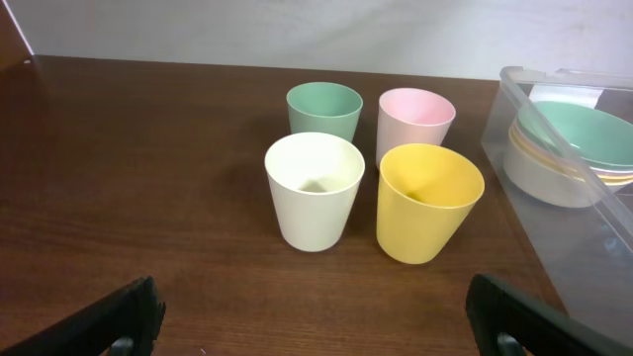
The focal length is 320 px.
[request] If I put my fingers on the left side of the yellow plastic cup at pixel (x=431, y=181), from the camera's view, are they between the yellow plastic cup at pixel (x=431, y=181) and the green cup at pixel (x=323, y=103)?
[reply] yes
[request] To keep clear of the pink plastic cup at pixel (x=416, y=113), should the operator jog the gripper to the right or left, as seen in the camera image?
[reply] left
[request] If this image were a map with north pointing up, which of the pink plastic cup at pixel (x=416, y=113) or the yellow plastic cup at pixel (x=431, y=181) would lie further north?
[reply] the pink plastic cup
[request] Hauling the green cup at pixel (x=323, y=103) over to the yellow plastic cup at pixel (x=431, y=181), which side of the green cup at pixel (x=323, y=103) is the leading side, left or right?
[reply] right
